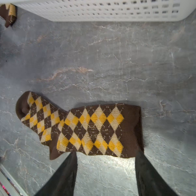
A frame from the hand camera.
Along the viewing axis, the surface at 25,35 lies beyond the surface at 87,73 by eleven centimetres.
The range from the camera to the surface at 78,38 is twenty-three centimetres.
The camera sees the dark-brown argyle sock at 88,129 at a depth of nineteen centimetres.
